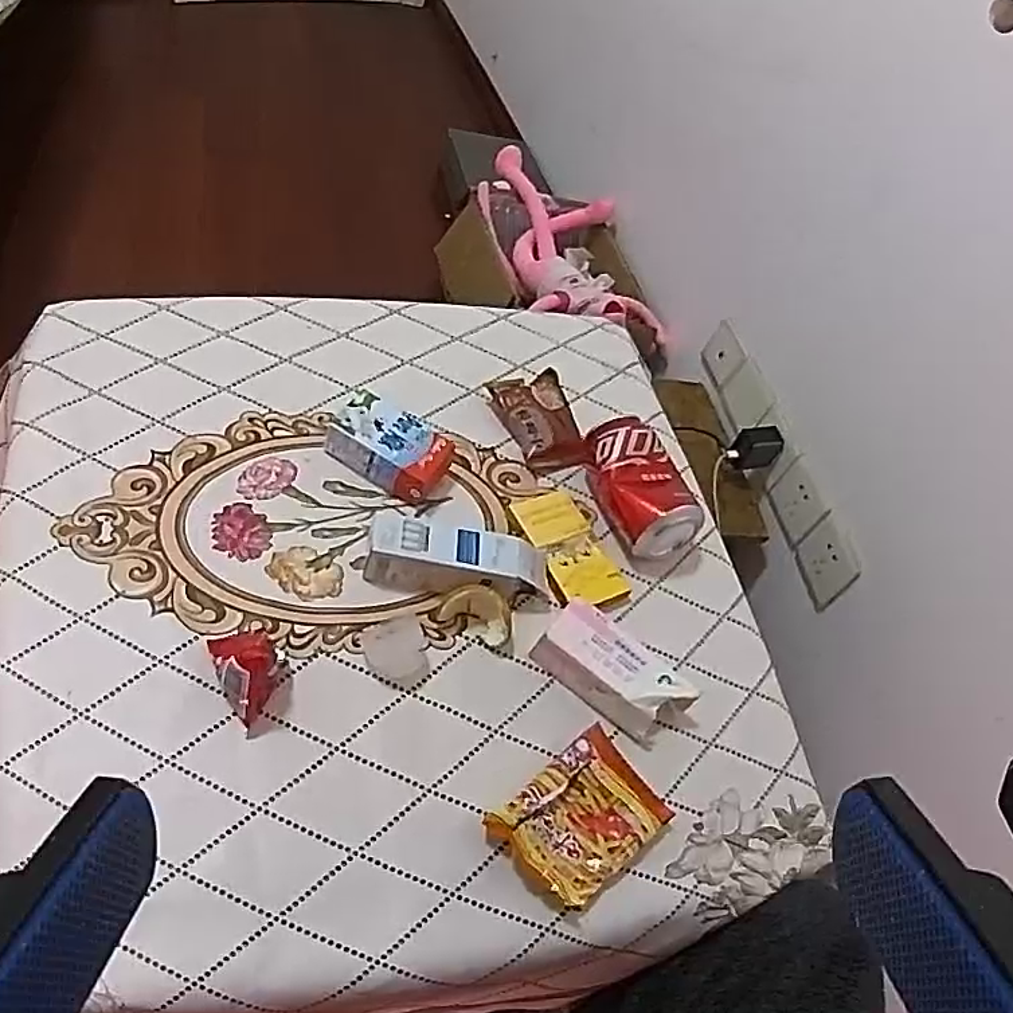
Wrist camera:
**Can you measure the small table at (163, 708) to the yellow snack bag at (579, 829) (inches)? Roughly is fine.**
10 inches

**Quick check: width of the red soda can (inches)? Roughly is fine.**
3 inches

**closest to cam between the yellow snack bag and the pink toy?**
The yellow snack bag

**Looking at this photo, what's the depth of the small table (inches)? Roughly is fine.**
18 inches

**Measure the small red wrapper at (250, 675) to the red soda can at (642, 482), straight line. Report lengths in inches. Roughly is fine.**
13 inches

